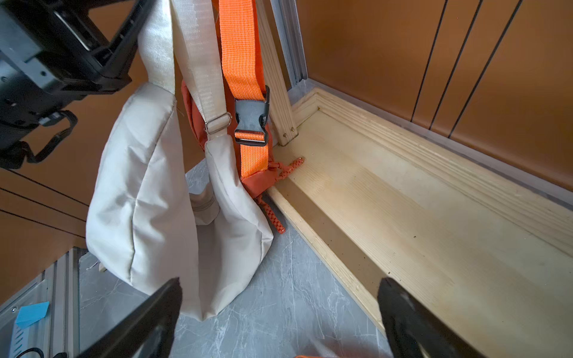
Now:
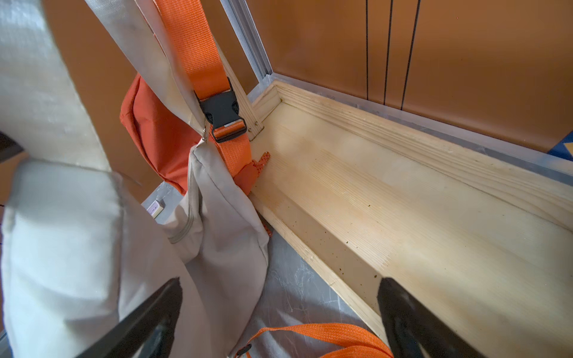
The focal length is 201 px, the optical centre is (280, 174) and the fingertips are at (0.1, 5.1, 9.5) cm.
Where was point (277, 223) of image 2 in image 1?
[312, 236]
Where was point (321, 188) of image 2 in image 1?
[360, 208]
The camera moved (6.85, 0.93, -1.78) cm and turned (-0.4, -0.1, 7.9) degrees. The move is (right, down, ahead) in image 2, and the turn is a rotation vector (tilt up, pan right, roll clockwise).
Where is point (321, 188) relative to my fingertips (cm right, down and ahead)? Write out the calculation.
Same point in image 1: (360, 208)
Lens distortion: small
Without the rotation = (360, 208) rotated by (0.4, 0.1, -7.9) degrees = (364, 195)
Disparity in x = 364 - 321 = 43 px
Pixels from centre = 364 - 280 = 84 px
Depth = (focal length · move right - pixels from centre · move ahead) / disparity = (201 · 6.85 - 84 · (-1.78)) / 43 = (1376.85 - (-149.52)) / 43 = 1526.37 / 43 = 35.5 cm
Right of the camera ≈ 7.3 cm
Down from the camera ≈ 2.2 cm
Offset = (right, down, depth) - fingertips = (7.3, 2.2, 35.5) - (0.1, 5.1, 9.5) = (7.2, -2.9, 26.0) cm
Between the fingers? no
